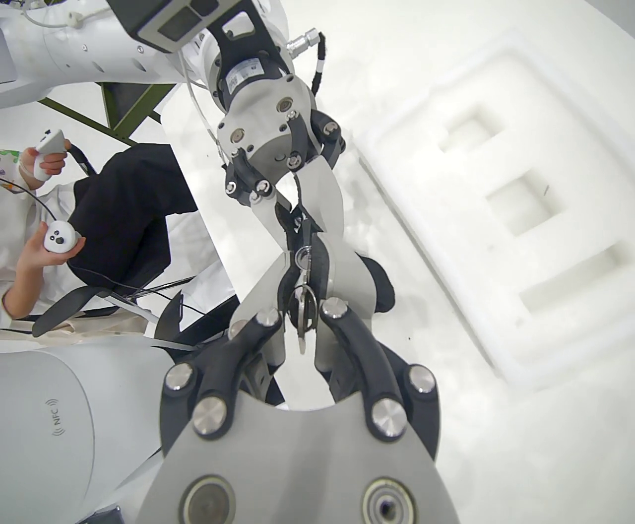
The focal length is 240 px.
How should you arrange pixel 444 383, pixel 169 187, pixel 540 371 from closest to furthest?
1. pixel 540 371
2. pixel 444 383
3. pixel 169 187

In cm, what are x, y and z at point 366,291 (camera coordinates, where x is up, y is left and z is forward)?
(-1.6, -2.4, 9.7)

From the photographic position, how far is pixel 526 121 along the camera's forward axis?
216 millimetres

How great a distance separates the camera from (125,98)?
89.0cm

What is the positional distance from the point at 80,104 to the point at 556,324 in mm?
2942

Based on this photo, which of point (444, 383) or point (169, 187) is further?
point (169, 187)

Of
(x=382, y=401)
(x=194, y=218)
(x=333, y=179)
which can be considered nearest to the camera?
(x=382, y=401)

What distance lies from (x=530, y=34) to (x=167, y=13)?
389 millimetres

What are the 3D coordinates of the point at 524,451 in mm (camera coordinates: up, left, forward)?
(-210, -231, 221)

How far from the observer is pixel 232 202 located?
0.409 meters

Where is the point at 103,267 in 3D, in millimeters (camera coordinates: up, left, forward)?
(-37, 537, 609)

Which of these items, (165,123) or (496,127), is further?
(165,123)

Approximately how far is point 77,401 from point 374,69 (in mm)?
559

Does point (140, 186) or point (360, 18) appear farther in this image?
point (140, 186)

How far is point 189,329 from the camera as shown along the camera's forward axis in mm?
724

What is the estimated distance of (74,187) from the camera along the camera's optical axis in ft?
2.110

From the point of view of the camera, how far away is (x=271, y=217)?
0.499 feet

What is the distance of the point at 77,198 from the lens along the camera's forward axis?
24.88 inches

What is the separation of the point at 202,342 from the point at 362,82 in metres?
0.846

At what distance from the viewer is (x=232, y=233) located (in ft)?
1.325

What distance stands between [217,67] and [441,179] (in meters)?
0.234

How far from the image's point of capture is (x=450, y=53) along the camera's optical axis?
0.276 m

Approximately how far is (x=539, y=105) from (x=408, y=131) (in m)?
0.128
